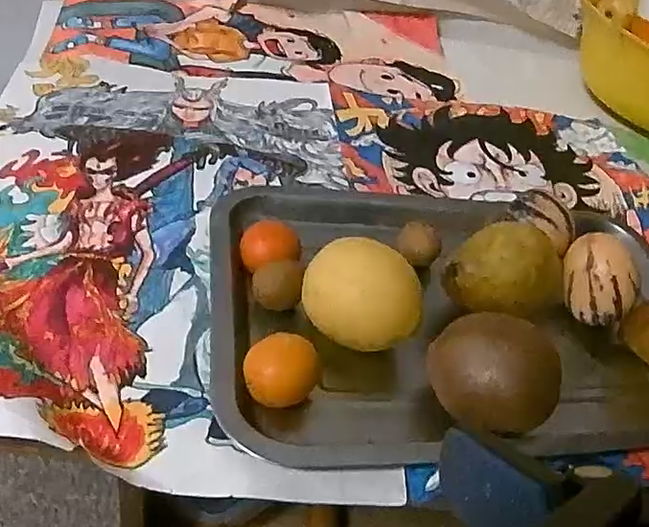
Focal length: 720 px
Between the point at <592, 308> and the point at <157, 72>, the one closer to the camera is the point at <592, 308>.
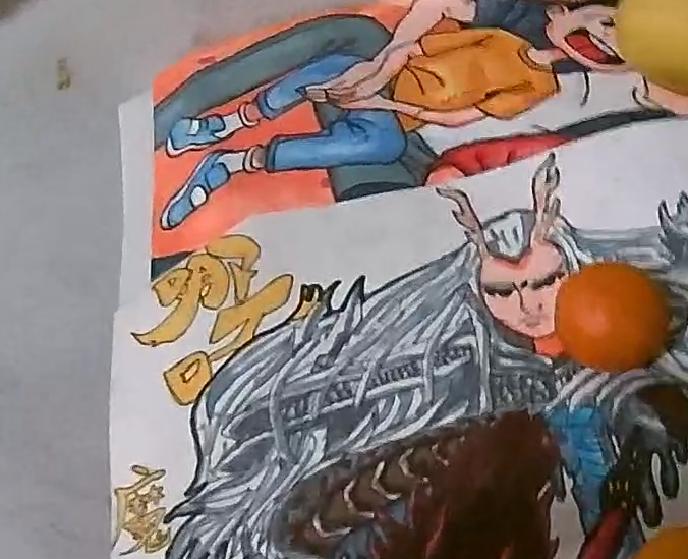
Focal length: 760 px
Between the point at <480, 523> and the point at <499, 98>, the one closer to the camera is the point at <480, 523>.
